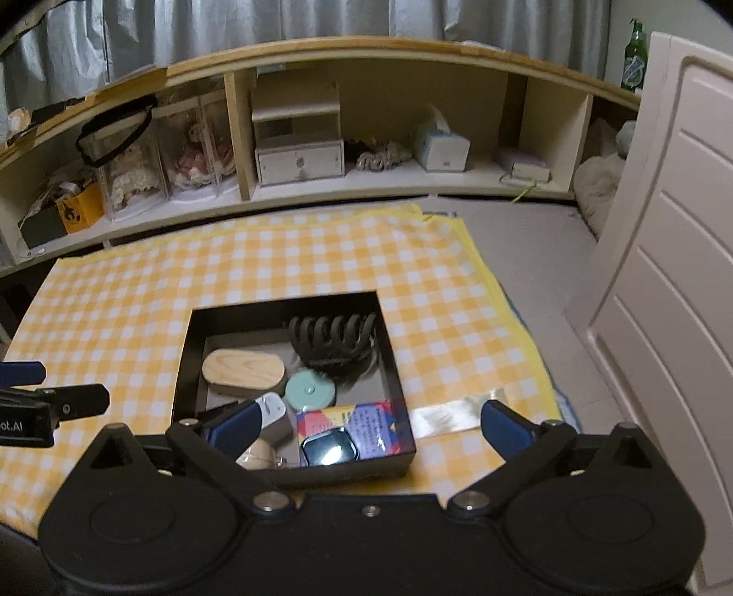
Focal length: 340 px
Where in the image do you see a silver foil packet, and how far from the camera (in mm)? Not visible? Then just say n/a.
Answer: <445, 417>, 320 mm
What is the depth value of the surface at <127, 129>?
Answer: The surface at <127, 129> appears at a camera distance of 486 mm.
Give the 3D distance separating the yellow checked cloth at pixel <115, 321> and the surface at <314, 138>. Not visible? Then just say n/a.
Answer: A straight line from the yellow checked cloth at pixel <115, 321> to the surface at <314, 138> would be 502 mm long.
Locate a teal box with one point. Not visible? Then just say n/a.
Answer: n/a
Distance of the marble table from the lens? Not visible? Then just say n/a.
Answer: n/a
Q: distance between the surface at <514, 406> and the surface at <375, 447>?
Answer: The surface at <514, 406> and the surface at <375, 447> are 147 mm apart.
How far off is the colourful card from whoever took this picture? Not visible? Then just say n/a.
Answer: Measured from the camera, the colourful card is 304 mm away.
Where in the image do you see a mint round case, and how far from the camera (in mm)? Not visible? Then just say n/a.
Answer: <309, 390>, 331 mm
